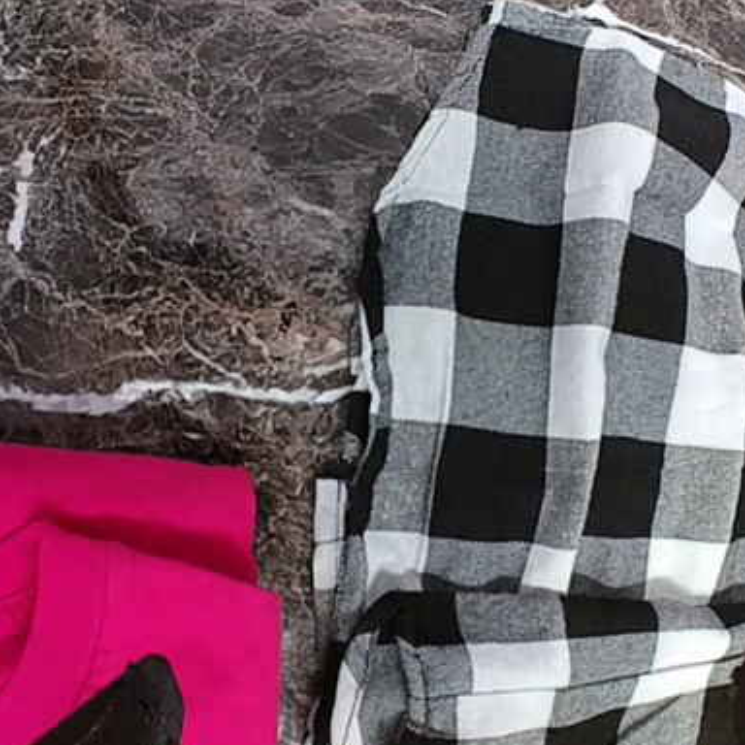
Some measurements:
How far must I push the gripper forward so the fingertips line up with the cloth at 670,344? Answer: 171 mm.
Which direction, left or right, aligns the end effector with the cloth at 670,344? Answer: Right.
